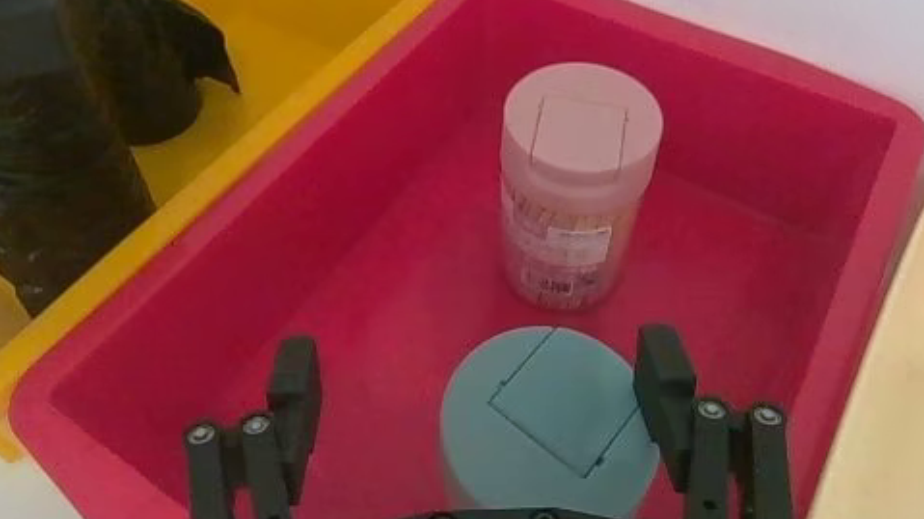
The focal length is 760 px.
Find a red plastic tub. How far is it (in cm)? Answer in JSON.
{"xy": [355, 242], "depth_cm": 29.9}
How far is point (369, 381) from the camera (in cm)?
26.6
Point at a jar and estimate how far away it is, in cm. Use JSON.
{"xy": [583, 126], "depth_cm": 23.4}
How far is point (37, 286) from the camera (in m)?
0.252
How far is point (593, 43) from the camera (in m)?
0.299
